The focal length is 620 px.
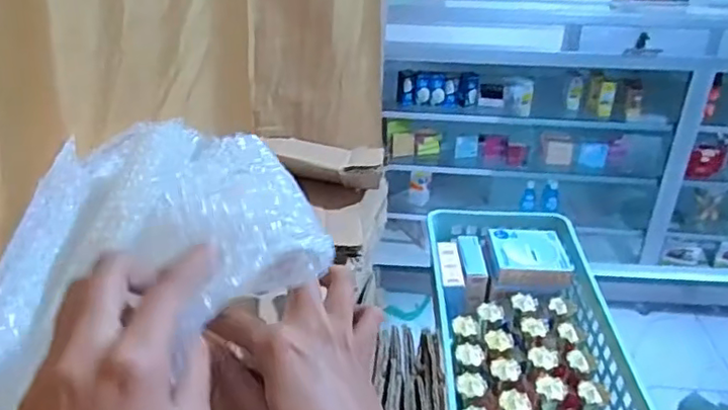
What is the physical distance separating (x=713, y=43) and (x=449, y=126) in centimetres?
73.2

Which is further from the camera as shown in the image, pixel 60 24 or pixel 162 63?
pixel 162 63

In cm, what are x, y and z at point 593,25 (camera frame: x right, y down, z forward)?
(61.5, -48.7, 170.9)

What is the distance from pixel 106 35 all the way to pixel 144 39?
0.05 metres

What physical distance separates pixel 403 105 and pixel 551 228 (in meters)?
1.38

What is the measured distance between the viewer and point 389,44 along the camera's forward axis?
1.85 meters

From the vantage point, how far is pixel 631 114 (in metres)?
1.87

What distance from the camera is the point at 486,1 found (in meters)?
1.80

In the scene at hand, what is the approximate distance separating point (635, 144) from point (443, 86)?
0.60 metres

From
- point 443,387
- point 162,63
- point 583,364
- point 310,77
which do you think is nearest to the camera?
point 443,387

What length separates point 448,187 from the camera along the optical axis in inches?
80.05

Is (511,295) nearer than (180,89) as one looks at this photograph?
Yes

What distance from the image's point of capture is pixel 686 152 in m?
1.89

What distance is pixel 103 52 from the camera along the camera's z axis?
1.848ft

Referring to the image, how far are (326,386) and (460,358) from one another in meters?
0.22

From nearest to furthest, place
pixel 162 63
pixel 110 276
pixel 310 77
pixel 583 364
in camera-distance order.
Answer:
1. pixel 110 276
2. pixel 583 364
3. pixel 162 63
4. pixel 310 77

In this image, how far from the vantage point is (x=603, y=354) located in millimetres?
502

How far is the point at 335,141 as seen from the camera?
37.74 inches

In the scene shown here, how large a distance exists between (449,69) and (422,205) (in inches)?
17.92

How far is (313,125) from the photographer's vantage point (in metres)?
0.93

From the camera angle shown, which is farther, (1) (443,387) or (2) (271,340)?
(1) (443,387)

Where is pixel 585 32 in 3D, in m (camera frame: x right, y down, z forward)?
(0.602, -0.472, 1.724)

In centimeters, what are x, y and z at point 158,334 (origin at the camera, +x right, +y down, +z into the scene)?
(-8.1, 5.0, 23.9)
